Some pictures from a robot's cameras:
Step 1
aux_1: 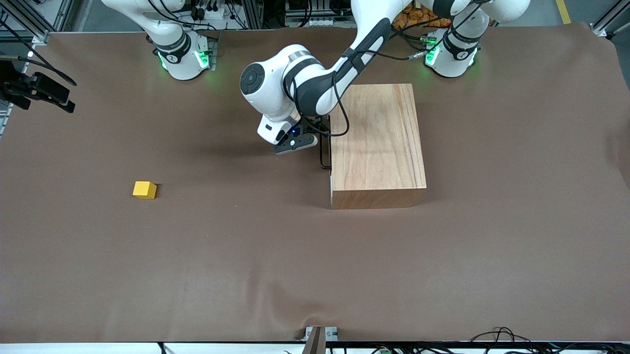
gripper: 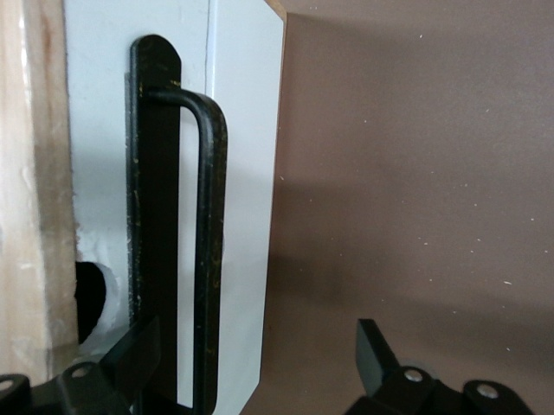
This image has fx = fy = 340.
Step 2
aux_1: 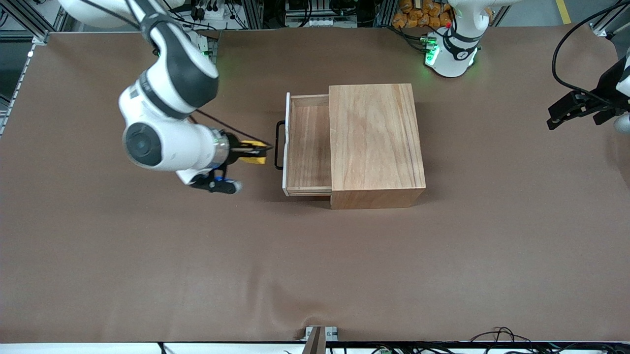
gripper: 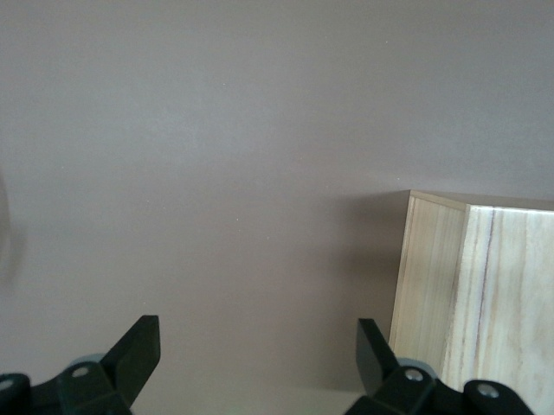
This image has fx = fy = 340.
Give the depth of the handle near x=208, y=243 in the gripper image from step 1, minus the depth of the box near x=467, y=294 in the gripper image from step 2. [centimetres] -26.3
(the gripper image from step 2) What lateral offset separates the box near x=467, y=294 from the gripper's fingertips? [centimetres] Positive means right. +23.8
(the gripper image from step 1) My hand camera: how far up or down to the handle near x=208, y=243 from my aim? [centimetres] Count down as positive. -5.0
